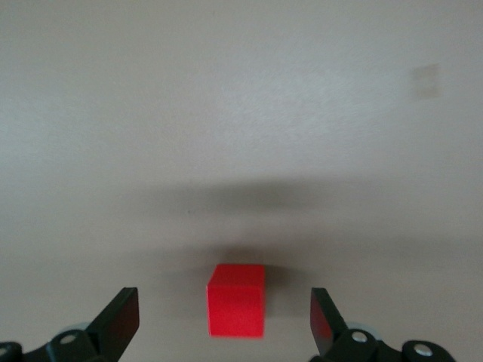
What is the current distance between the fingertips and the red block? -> Roughly 0.092 m
